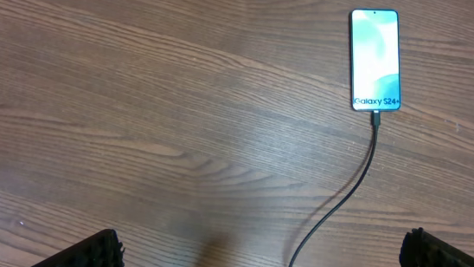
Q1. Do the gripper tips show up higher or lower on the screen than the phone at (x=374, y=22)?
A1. lower

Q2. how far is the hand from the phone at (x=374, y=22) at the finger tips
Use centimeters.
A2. 44.0 cm

